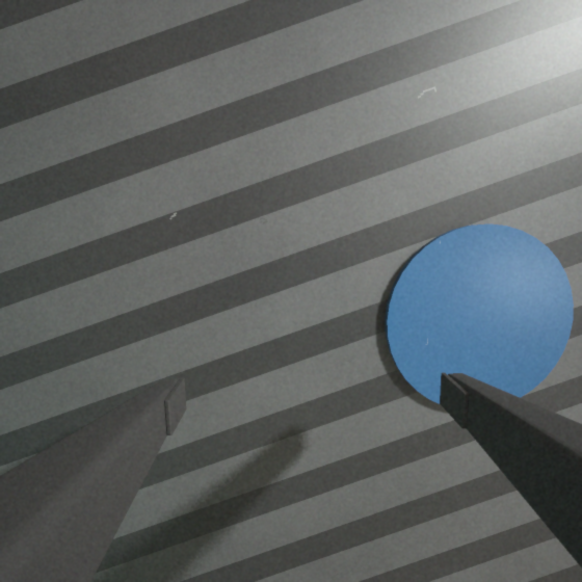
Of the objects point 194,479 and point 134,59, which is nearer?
point 134,59

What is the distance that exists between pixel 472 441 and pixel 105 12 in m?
0.273

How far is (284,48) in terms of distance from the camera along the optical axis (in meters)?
0.164

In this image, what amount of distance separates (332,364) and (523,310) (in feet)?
0.328

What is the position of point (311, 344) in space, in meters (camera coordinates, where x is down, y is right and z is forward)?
(0.027, 0.010, 0.184)

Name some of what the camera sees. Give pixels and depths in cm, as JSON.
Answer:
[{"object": "coaster", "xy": [479, 311], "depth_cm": 18.2}]

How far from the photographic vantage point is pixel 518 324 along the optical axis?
0.603ft

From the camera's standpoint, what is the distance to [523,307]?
18.3cm

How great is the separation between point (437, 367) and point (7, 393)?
216 mm

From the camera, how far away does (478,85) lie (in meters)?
0.170

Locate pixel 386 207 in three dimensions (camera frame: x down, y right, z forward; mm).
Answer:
(-41, 46, 176)

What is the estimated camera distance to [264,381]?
18.6 cm

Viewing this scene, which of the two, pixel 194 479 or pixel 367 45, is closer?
pixel 367 45

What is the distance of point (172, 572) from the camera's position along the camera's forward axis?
0.653 feet

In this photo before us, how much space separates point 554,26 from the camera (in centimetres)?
16.8

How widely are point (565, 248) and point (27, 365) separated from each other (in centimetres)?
27.5

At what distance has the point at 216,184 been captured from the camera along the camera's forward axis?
0.562 feet
